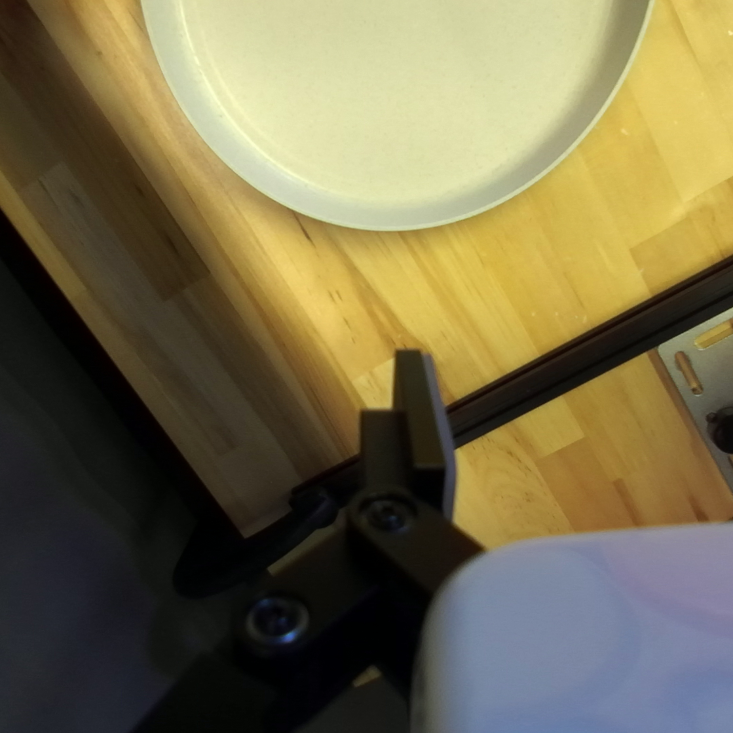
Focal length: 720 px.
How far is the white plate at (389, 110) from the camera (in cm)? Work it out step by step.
Real span ≈ 21.2 cm
Edges: (186, 115), (599, 115)
Apparent span = 599 - 186 = 413 px
Depth = focal length · real span / apparent span = 720 · 21.2 / 413 = 37.0 cm
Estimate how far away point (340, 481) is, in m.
0.45
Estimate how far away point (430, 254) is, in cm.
41.1
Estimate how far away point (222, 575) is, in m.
0.47
